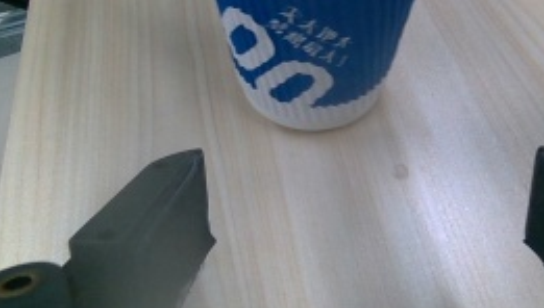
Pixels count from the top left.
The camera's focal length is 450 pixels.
- farther from camera (pixel (434, 177) vs the cup seen at (319, 7)): pixel (434, 177)
- farther from camera (pixel (99, 296) vs pixel (257, 298)): pixel (257, 298)
- farther from camera (pixel (234, 221) vs pixel (144, 109)): pixel (144, 109)
- viewer distance to pixel (380, 82) (centimetres): 16
- pixel (526, 142) camera depth (centimetres): 16
